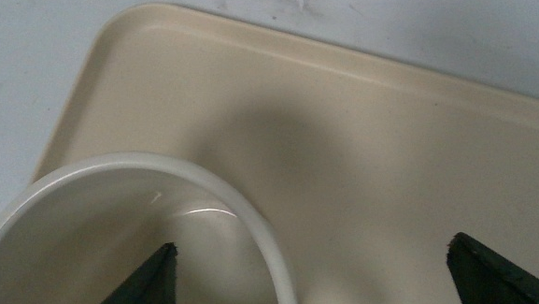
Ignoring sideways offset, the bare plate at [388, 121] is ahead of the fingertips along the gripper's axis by 94 millimetres.
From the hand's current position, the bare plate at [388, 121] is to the right.
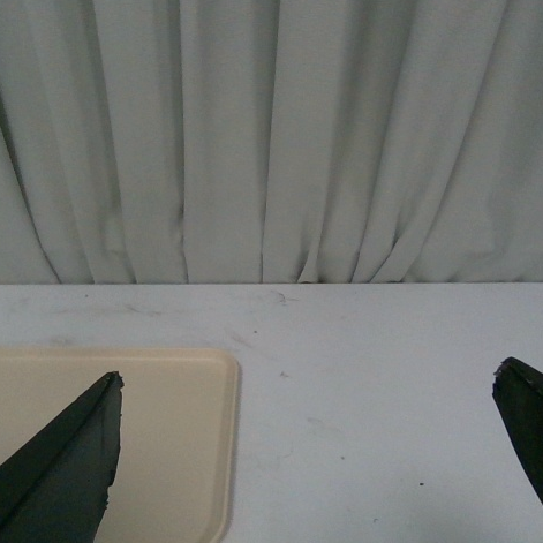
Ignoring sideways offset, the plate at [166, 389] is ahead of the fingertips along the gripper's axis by 260 millimetres.
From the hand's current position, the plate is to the left.
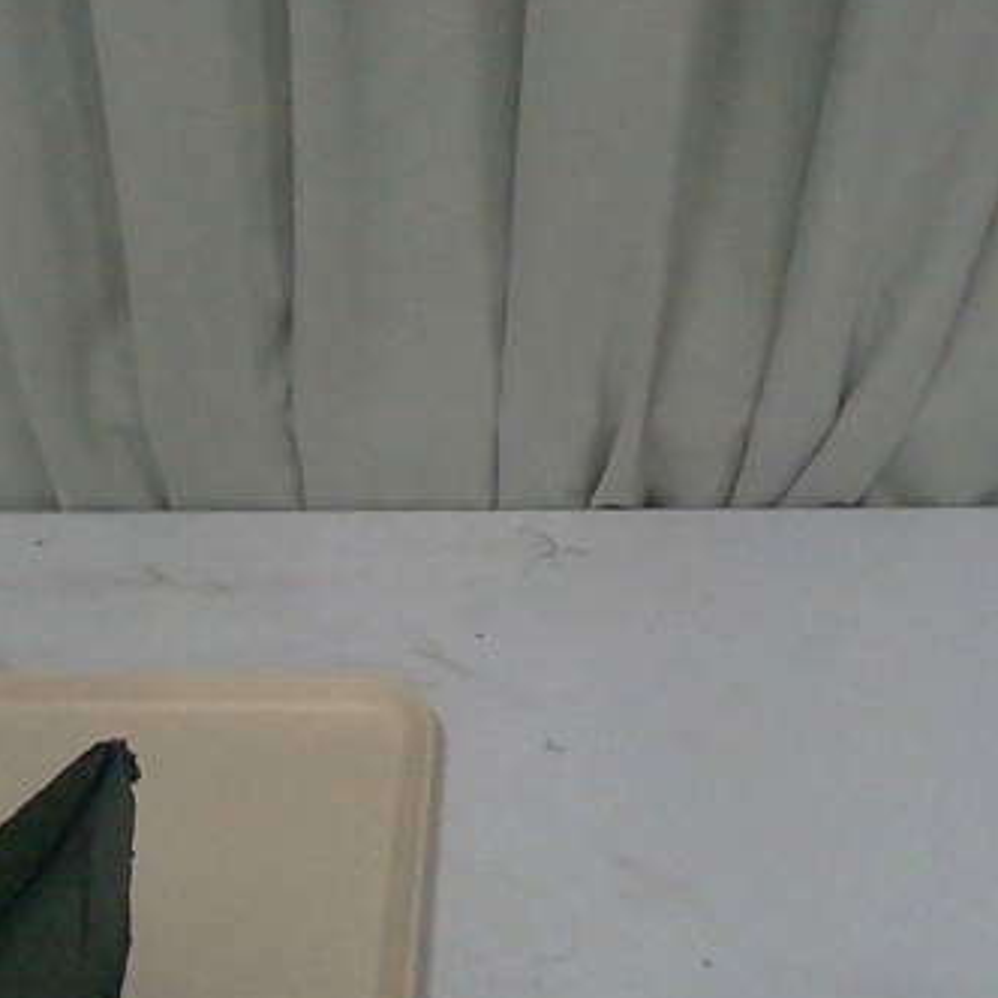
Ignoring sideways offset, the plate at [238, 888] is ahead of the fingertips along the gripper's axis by 210 millimetres.
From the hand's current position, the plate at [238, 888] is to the left.
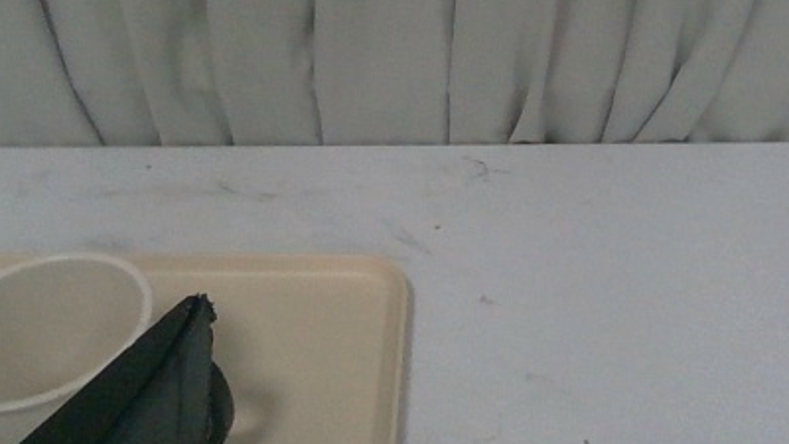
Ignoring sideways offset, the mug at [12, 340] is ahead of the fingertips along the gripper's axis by 200 millimetres.
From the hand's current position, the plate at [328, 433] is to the left.
